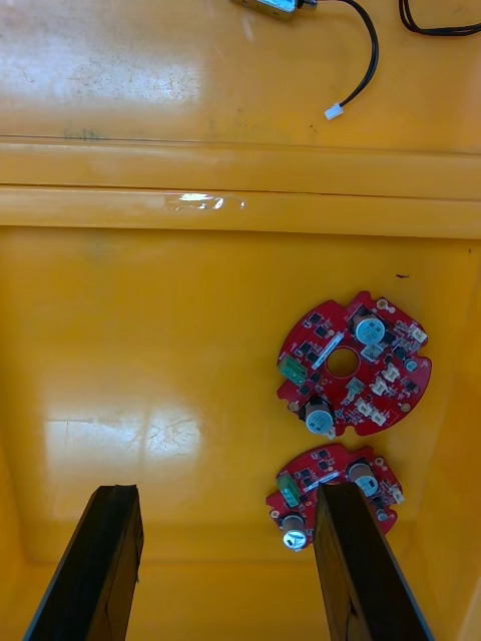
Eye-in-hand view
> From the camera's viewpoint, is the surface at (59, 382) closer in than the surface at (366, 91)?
nope
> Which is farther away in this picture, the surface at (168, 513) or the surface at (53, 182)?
the surface at (168, 513)
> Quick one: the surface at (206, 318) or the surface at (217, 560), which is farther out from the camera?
the surface at (217, 560)
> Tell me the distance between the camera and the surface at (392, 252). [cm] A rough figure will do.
23 centimeters
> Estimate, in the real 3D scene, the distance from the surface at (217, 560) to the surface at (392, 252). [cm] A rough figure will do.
27 centimeters
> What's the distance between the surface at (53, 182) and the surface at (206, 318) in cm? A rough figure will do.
12 centimeters
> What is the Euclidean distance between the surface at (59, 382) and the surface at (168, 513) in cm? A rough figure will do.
13 centimeters
